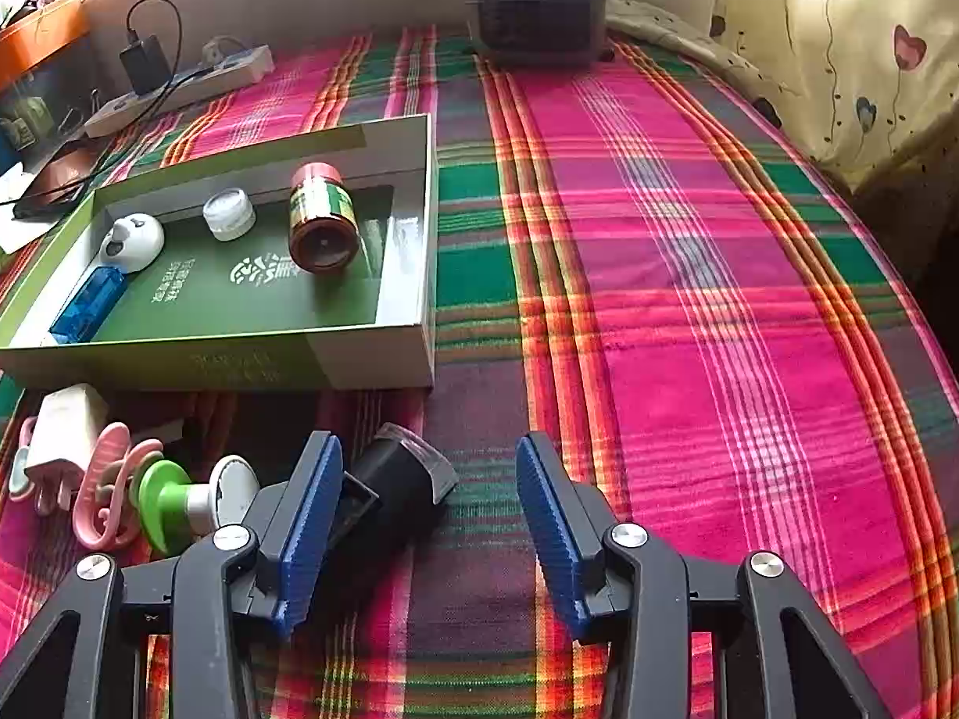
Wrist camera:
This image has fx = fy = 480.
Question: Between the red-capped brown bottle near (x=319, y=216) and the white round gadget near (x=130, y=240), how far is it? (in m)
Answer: ~0.137 meters

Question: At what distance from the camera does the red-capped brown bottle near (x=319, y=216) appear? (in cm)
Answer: ~19.6 centimeters

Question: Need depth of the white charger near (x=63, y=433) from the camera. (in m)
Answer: ~0.145 meters

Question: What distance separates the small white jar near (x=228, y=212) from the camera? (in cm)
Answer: ~24.1 centimeters

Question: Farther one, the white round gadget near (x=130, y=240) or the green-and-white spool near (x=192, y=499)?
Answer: the white round gadget

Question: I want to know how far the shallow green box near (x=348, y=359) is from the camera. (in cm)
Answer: ~16.1 centimeters

